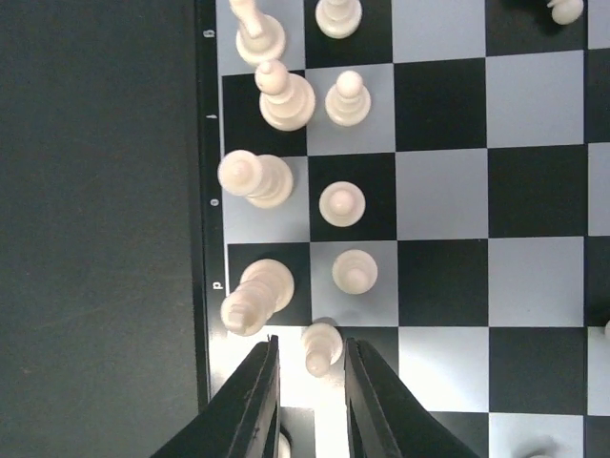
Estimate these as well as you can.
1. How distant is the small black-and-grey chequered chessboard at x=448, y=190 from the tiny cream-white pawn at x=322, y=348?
70mm
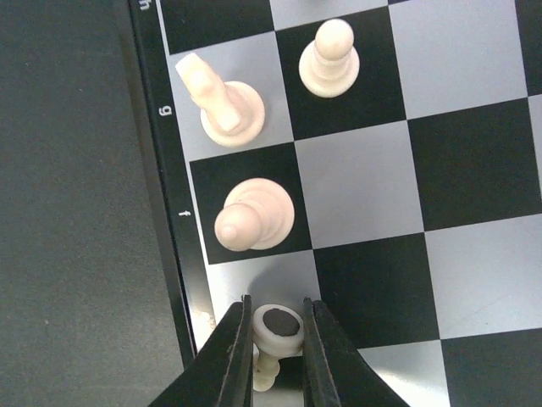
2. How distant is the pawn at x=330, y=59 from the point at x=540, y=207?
70mm
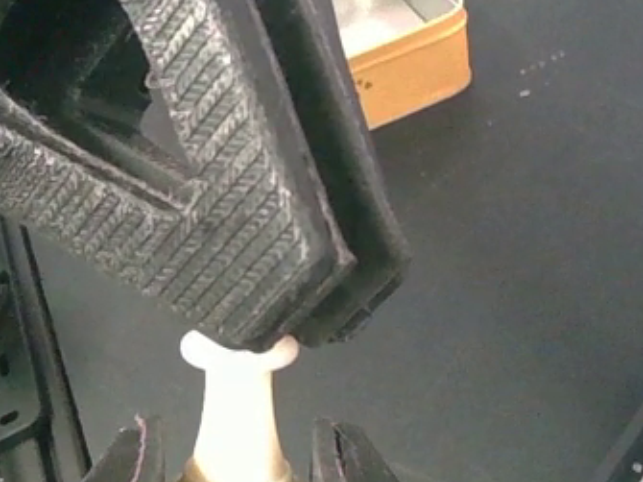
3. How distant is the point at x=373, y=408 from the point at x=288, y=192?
287mm
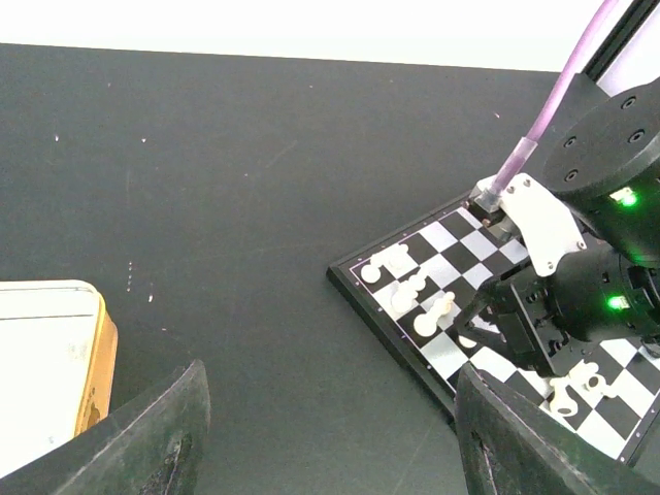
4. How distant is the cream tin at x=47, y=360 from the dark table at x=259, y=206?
225mm
